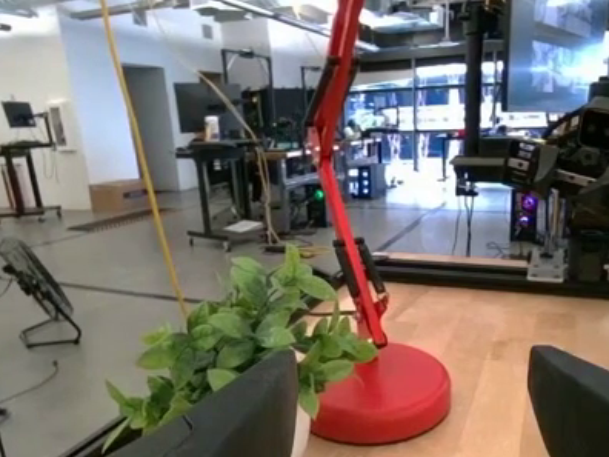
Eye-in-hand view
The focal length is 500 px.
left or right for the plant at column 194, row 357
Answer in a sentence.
To grasp the plant at column 194, row 357, the jaws have to slide left.
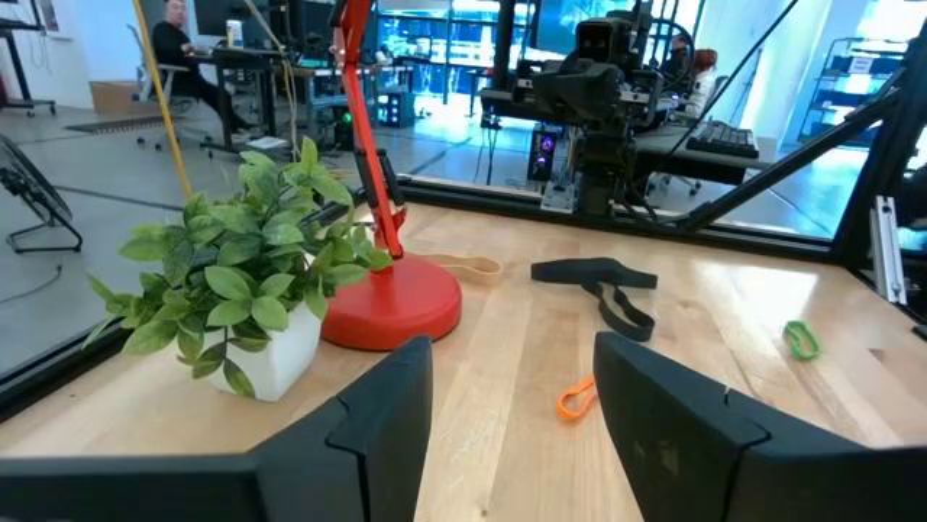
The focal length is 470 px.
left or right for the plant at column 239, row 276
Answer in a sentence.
To grasp the plant at column 239, row 276, the jaws have to slide left.
